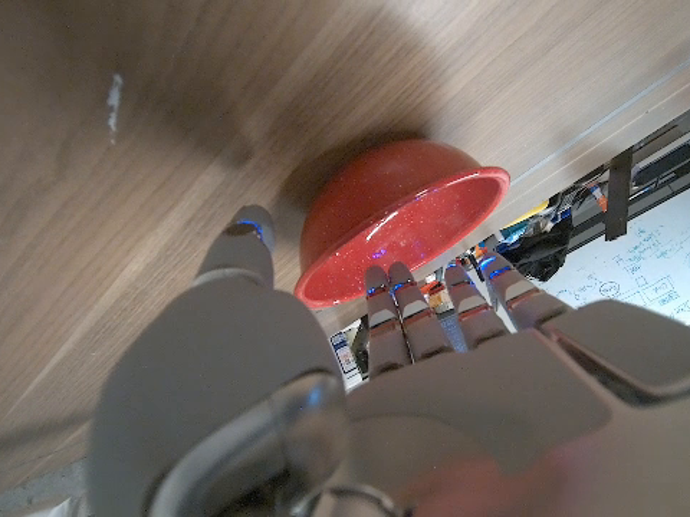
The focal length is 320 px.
point 7,401 camera range - 302 millimetres.
farther item, point 124,82 vs point 365,234 - Point 365,234.
point 387,253 distance to camera - 292 millimetres.
point 638,98 distance from lens - 335 millimetres.
depth at point 689,308 - 1477 millimetres.
